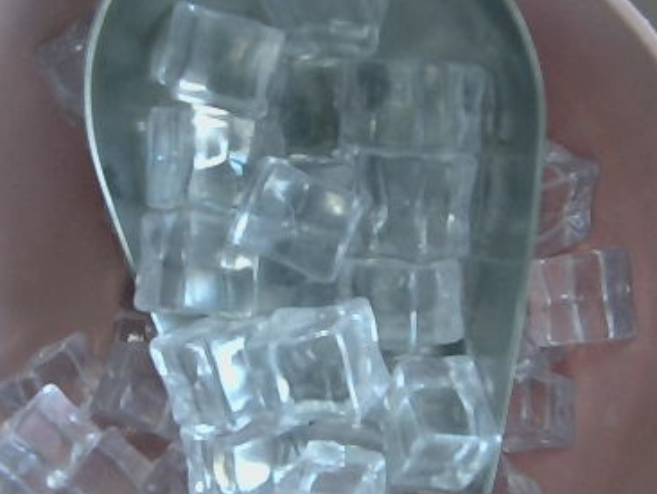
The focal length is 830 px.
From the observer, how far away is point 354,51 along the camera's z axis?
0.19 meters

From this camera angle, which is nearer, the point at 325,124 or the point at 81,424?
the point at 325,124

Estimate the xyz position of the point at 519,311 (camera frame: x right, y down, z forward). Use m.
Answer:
(0.043, 0.014, 0.186)

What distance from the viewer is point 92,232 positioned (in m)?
0.26

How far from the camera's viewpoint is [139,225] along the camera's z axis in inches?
7.63

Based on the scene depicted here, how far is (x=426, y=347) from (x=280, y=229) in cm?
4.3

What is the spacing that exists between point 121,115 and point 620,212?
0.416 feet

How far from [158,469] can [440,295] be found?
0.09 metres

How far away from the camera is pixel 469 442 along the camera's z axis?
0.588 ft

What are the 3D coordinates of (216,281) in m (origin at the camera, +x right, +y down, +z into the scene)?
(-0.025, 0.008, 0.187)

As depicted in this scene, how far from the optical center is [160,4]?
0.607 feet

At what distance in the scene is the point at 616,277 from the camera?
0.712ft

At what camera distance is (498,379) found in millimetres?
191

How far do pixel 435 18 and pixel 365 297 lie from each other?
0.06m

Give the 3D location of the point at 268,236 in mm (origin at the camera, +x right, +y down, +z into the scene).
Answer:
(-13, -2, 182)

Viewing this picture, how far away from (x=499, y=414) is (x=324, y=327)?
45 millimetres

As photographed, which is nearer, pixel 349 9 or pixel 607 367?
pixel 349 9

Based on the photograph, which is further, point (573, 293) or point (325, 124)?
point (573, 293)

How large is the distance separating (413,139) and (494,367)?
5.5 cm

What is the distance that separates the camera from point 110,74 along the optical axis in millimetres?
187

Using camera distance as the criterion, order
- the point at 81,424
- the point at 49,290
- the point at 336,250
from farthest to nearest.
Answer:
the point at 49,290
the point at 81,424
the point at 336,250

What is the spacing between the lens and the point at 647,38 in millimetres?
176

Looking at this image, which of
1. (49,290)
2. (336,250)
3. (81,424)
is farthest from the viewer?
(49,290)
